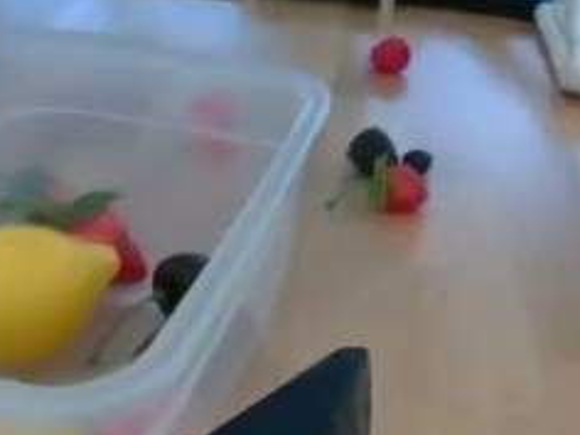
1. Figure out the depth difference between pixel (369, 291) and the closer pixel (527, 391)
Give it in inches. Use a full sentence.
Pixel (369, 291) is more remote from the camera than pixel (527, 391) by 1.9 in.
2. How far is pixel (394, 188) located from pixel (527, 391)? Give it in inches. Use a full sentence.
The distance separating pixel (394, 188) and pixel (527, 391) is roughly 5.0 in.
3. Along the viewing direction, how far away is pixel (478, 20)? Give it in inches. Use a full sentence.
Pixel (478, 20) has a depth from the camera of 25.0 in.
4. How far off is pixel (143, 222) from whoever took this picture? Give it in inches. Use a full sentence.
Along the camera's viewing axis, pixel (143, 222) is 13.7 in out.
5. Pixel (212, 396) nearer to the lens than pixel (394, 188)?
Yep
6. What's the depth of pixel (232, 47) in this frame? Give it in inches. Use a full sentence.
Seen from the camera, pixel (232, 47) lies at a depth of 21.2 in.
